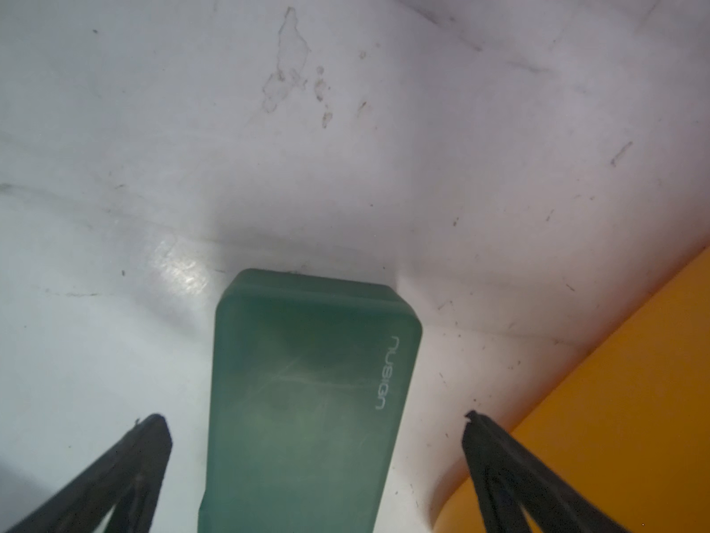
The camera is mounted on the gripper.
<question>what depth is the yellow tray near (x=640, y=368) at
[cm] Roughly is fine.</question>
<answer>Roughly 13 centimetres from the viewpoint.</answer>
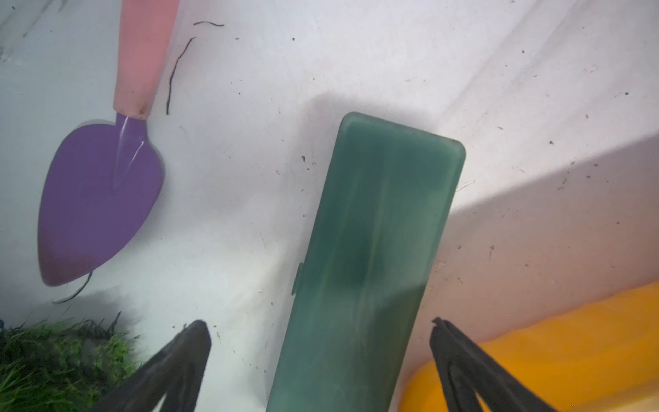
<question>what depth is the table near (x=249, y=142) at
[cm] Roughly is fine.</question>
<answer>Roughly 15 centimetres from the viewpoint.</answer>
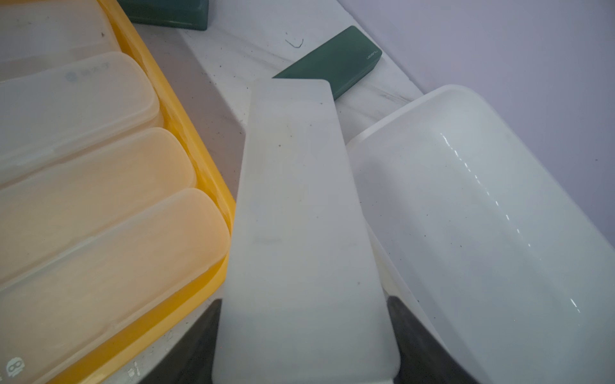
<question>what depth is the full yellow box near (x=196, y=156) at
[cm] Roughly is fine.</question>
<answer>Roughly 20 centimetres from the viewpoint.</answer>
